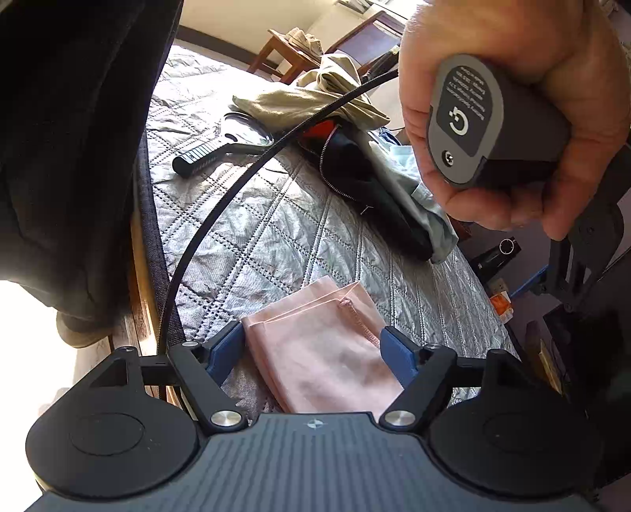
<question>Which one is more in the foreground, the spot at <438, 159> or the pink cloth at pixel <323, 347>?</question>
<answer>The spot at <438, 159>.</answer>
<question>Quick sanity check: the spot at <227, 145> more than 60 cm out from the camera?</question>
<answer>No.</answer>
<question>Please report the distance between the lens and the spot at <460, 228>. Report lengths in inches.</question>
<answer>42.5 in.</answer>
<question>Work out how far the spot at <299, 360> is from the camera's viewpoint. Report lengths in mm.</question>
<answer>174 mm.</answer>
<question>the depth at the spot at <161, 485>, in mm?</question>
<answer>35 mm.</answer>
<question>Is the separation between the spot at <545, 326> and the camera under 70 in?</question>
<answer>Yes.</answer>
